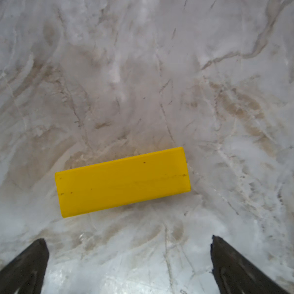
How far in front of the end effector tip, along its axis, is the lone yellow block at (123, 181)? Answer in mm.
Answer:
31 mm.
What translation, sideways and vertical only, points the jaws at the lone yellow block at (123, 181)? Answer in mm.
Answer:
Left by 4 mm / up by 20 mm.
